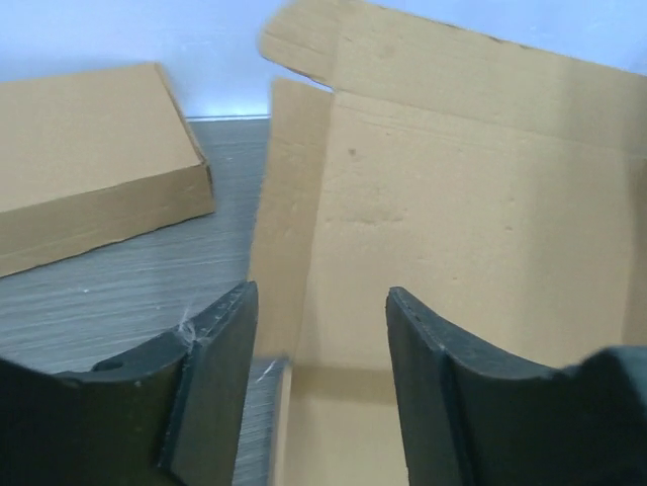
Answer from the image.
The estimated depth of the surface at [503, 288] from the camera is 282 millimetres.
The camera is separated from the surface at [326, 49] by 247 millimetres.
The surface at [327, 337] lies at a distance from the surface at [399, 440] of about 118 millimetres.
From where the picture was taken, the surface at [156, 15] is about 420 millimetres away.
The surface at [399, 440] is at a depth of 310 millimetres.
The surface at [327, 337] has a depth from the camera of 265 millimetres.
